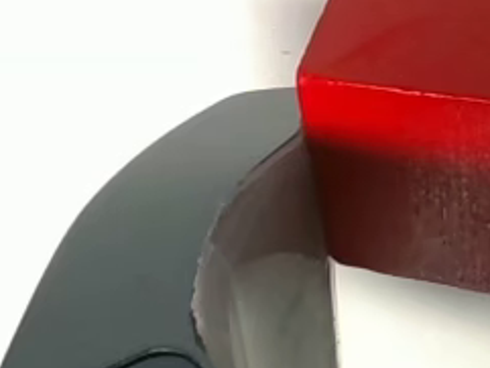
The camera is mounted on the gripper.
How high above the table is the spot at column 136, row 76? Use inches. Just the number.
0.0

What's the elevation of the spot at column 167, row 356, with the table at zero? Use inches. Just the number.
4.2

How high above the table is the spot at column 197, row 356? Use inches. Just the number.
4.2

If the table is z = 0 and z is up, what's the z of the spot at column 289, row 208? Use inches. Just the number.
2.9

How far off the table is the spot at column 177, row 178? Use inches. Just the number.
3.1

